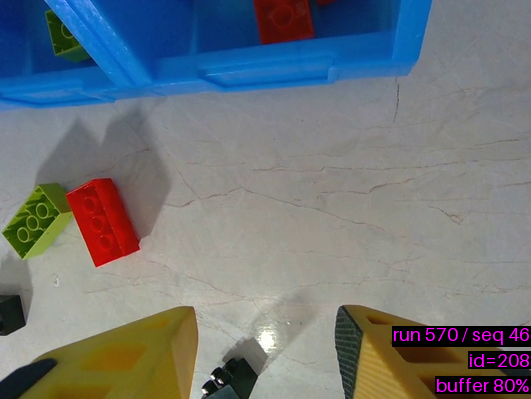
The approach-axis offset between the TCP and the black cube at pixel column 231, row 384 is 3.2 inches.
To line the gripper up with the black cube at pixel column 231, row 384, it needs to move 0.9 inches left.
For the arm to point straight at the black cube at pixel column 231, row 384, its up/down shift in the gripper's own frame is 5.8 inches down.
